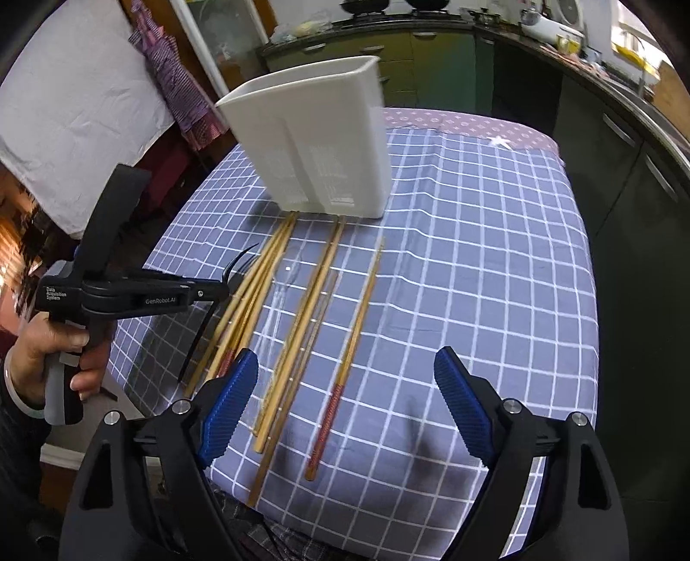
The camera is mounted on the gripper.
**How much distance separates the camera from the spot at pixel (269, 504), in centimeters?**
15.6 cm

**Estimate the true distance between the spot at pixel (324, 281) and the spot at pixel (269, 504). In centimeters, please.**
21.1 cm

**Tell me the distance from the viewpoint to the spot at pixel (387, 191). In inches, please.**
10.4 in

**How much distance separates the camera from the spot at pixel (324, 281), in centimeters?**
25.0 cm

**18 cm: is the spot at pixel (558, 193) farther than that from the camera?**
Yes

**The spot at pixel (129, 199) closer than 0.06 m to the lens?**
No

